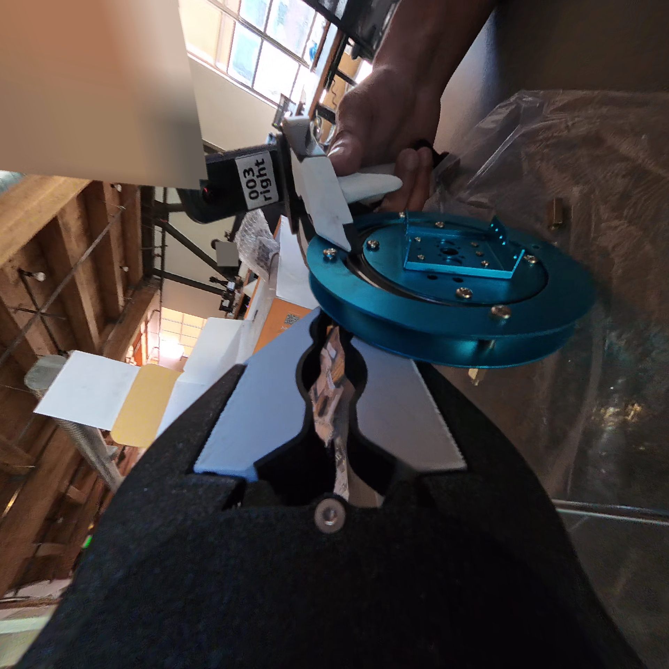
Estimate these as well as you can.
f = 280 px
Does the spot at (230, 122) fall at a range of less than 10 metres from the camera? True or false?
true
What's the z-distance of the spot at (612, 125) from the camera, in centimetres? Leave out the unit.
13.3
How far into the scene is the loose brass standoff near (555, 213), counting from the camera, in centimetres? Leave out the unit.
14.3
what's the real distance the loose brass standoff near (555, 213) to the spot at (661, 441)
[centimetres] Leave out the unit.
10.9
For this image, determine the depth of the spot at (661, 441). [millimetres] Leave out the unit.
93
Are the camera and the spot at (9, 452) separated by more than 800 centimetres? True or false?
false
